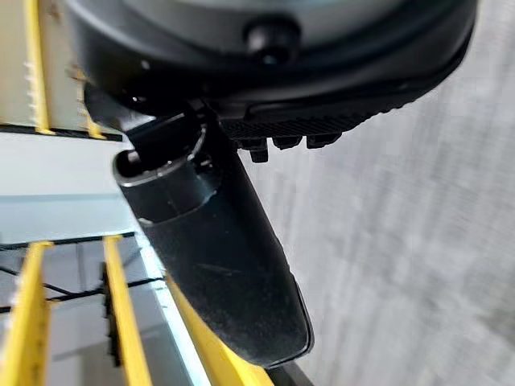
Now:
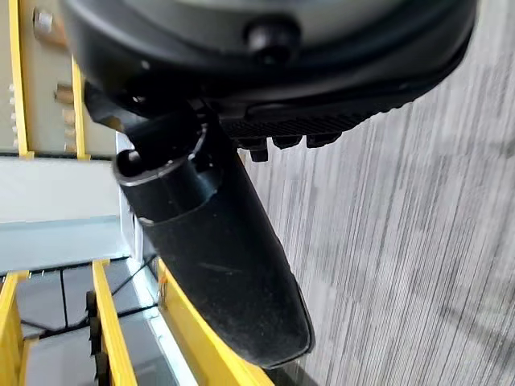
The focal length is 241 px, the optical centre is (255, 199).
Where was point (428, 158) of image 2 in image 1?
[381, 170]
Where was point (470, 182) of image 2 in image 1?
[408, 195]
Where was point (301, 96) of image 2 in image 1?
on the gripper
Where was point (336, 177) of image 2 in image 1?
[313, 176]
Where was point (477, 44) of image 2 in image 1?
hidden
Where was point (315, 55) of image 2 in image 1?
on the gripper
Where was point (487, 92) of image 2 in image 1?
[429, 120]
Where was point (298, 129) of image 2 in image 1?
on the gripper
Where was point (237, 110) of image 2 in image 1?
on the gripper
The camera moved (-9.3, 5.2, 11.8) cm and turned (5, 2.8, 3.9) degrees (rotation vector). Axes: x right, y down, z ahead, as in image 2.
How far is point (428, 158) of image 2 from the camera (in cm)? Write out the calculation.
Same point in image 1: (381, 170)
Lens distortion: small
With the camera's turn undone = (381, 170) rotated by (-5, -2.8, -3.9) degrees = (364, 184)
Parallax in x = 364 - 428 = -64 px
Pixels from centre = 364 - 255 = 109 px
Depth = (focal length * move right - pixels from centre * move ahead) / parallax = (241 * (-9.3) - 109 * 11.8) / (-64) = (-2241.3 - 1286.2) / (-64) = -3527.5 / (-64) = 55.1 cm
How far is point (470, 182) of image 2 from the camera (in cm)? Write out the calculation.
Same point in image 1: (408, 195)
Lens distortion: small
With the camera's turn undone = (408, 195) rotated by (-5, -2.8, -3.9) degrees = (392, 206)
Parallax in x = 392 - 470 = -78 px
Pixels from centre = 392 - 255 = 137 px
Depth = (focal length * move right - pixels from centre * move ahead) / parallax = (241 * (-9.3) - 137 * 11.8) / (-78) = (-2241.3 - 1616.6) / (-78) = -3857.9 / (-78) = 49.5 cm
